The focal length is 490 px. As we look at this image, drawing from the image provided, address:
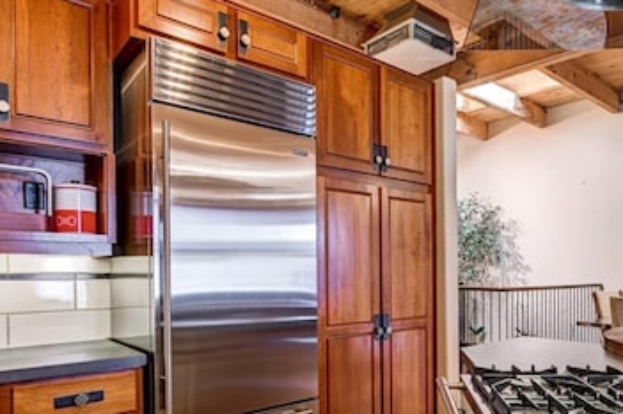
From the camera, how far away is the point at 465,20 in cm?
280

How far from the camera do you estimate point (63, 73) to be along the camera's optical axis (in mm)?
2157

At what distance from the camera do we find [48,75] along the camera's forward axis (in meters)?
2.13

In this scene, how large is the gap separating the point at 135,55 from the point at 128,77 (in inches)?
4.0

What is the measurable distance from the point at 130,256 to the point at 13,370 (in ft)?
2.02

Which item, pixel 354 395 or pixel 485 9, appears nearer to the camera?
pixel 485 9

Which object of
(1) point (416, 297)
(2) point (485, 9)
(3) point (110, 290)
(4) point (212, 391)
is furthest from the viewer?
(1) point (416, 297)

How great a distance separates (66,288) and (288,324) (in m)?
1.00

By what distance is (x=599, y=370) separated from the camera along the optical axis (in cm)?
125

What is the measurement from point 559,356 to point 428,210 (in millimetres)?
1659

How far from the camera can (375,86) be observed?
2.85 metres

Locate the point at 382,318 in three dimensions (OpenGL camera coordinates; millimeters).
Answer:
(412, -632, -2713)

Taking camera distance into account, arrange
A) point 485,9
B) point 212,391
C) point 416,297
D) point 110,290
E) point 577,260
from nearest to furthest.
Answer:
point 485,9
point 212,391
point 110,290
point 416,297
point 577,260

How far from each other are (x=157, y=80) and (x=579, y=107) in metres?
5.23

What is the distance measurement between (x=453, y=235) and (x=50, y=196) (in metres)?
2.19

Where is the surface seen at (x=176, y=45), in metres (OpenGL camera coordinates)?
(-0.53, 0.65, -2.13)

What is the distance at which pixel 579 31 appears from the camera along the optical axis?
49.8 inches

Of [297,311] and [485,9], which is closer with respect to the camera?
[485,9]

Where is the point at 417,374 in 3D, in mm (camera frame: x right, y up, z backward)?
(653, -1008, -2864)

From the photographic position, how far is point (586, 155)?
5478 mm

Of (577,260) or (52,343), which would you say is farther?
(577,260)

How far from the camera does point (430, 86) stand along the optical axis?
3181mm

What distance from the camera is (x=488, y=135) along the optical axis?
6.69 metres
